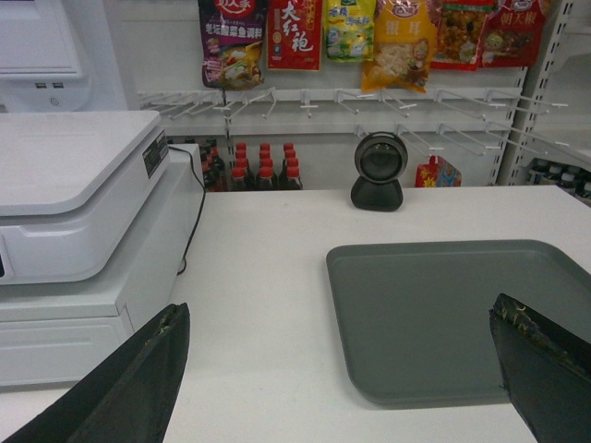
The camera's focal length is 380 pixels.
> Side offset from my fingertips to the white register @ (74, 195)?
7.3 inches left
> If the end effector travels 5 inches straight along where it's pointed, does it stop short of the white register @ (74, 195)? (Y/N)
Y
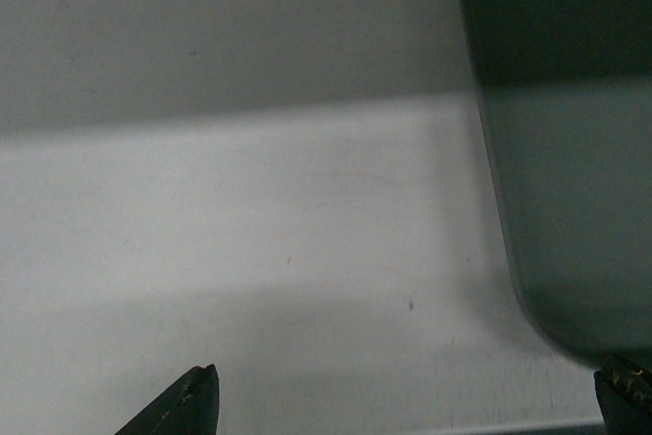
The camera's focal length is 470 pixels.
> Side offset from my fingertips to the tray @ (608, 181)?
3.1 inches right
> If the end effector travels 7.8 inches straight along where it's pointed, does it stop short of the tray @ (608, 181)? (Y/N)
N
